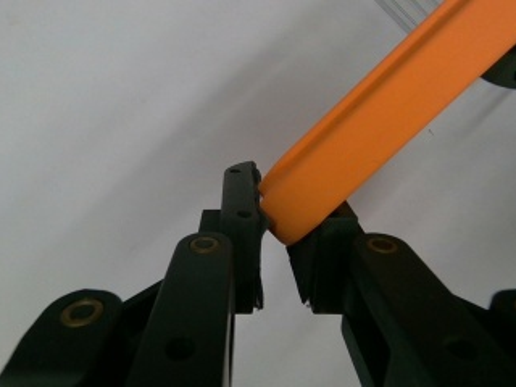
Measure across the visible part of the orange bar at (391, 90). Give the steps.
Real span ≈ 1.7 cm
Edges: (372, 70), (423, 124)
Span in pixels = √((423 - 372)² + (124 - 70)²) = 74 px
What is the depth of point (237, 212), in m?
0.087
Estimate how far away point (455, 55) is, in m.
0.074
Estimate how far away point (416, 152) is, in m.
0.228
